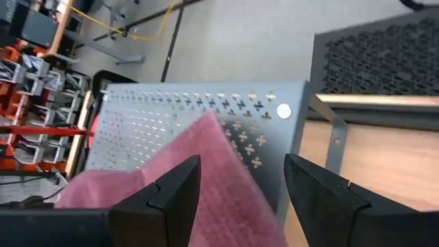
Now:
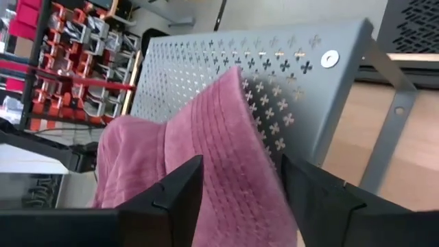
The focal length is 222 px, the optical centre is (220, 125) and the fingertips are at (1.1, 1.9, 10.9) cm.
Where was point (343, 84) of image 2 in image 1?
[297, 132]
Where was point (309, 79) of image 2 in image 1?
[270, 127]
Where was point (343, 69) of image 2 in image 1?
[295, 120]
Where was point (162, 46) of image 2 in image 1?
[122, 93]
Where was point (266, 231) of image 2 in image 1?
out of view
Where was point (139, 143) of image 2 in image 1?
[117, 196]
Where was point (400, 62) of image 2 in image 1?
[330, 103]
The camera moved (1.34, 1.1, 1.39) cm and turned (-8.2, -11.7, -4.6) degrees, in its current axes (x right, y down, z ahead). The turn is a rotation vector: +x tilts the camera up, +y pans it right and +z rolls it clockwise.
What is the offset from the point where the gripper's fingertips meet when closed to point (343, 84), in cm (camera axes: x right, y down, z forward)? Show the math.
In image 1: (297, 132)
Lens distortion: small
Without the rotation = (297, 132) rotated by (8.2, 11.7, 4.6) degrees = (353, 108)
Disparity in y = 108 - 84 = 24 px
Pixels from centre = 108 - 125 = -17 px
Depth = (focal length * move down - pixels from centre * move ahead) / disparity = (222 * 1.1 - (-17) * 1.39) / 24 = (244.2 - (-23.63)) / 24 = 267.83 / 24 = 11.2 cm
Right of the camera = (x - centre x) * depth / focal length = (343 - 220) * 11.2 / 222 = 6.2 cm
Down from the camera = (y - centre y) * depth / focal length = (84 - 125) * 11.2 / 222 = -2.1 cm
Offset = (right, down, depth) - fingertips = (6.2, -2.1, 11.2) - (1.1, 1.9, 10.9) = (5.1, -4.0, 0.3) cm
Is that point where the fingertips would close? no
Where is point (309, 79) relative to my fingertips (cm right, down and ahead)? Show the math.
In image 1: (270, 127)
Lens distortion: small
Without the rotation = (270, 127) rotated by (8.2, 11.7, 4.6) degrees = (322, 100)
Disparity in y = 100 - 79 = 21 px
Pixels from centre = 100 - 125 = -25 px
Depth = (focal length * move down - pixels from centre * move ahead) / disparity = (222 * 1.1 - (-25) * 1.39) / 21 = (244.2 - (-34.75)) / 21 = 278.95 / 21 = 13.3 cm
Right of the camera = (x - centre x) * depth / focal length = (309 - 220) * 13.3 / 222 = 5.3 cm
Down from the camera = (y - centre y) * depth / focal length = (79 - 125) * 13.3 / 222 = -2.8 cm
Offset = (right, down, depth) - fingertips = (5.3, -2.8, 13.3) - (1.1, 1.9, 10.9) = (4.2, -4.7, 2.4) cm
Is that point where the fingertips would close? no
